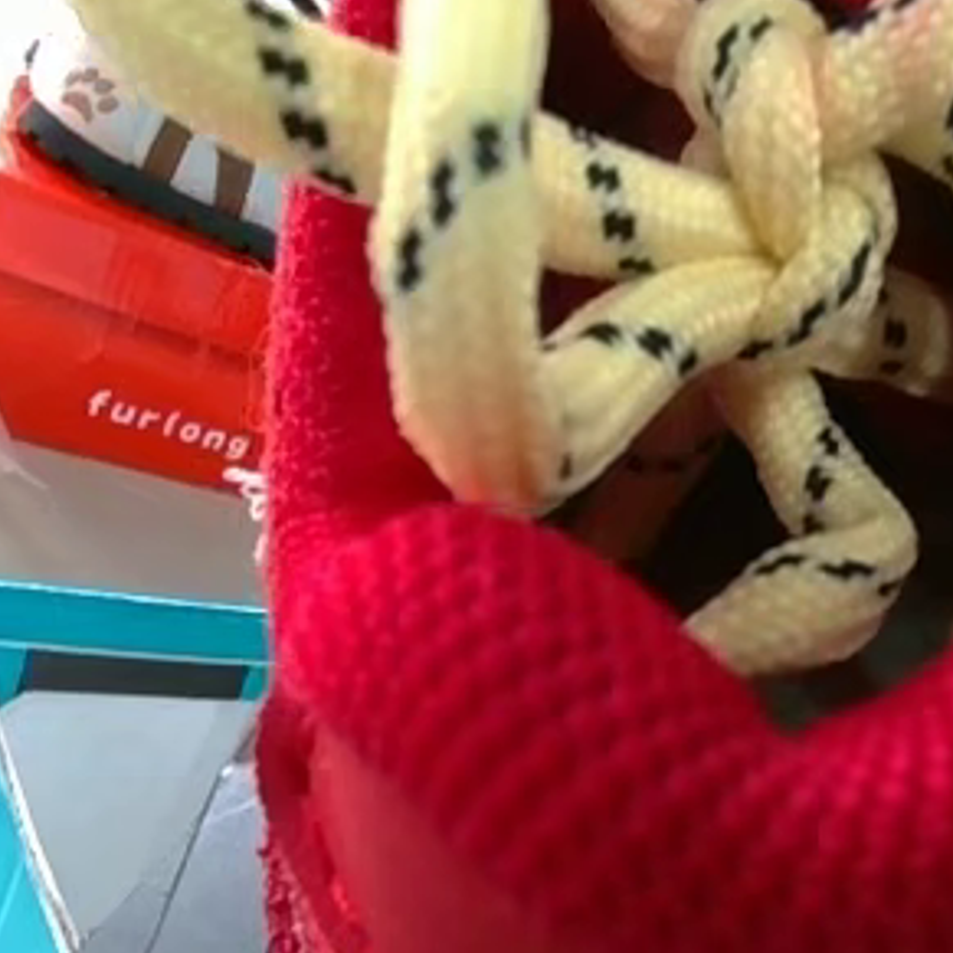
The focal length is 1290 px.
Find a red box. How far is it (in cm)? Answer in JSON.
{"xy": [119, 329], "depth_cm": 35.4}
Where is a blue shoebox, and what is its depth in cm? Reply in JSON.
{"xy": [60, 728], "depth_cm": 23.9}
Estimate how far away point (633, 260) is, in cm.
6.0
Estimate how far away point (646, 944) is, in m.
0.050
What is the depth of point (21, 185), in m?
0.325
